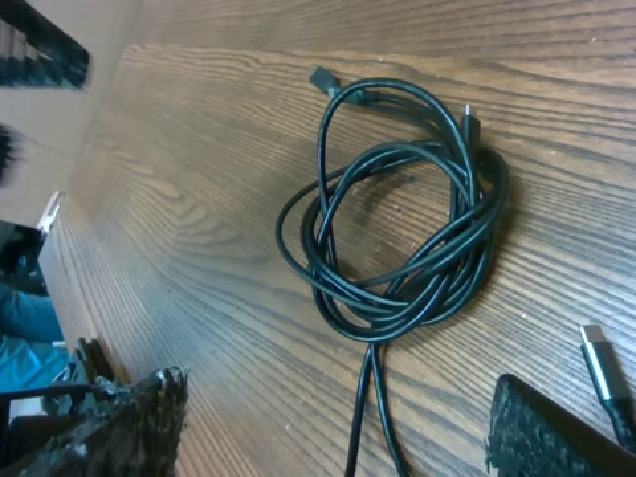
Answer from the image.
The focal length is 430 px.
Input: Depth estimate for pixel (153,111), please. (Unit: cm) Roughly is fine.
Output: 59 centimetres
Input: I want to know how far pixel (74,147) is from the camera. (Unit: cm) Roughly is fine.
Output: 81 centimetres
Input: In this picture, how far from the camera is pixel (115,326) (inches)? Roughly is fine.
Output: 19 inches
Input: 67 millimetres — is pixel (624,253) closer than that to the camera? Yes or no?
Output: no
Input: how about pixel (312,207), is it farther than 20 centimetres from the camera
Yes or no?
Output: yes
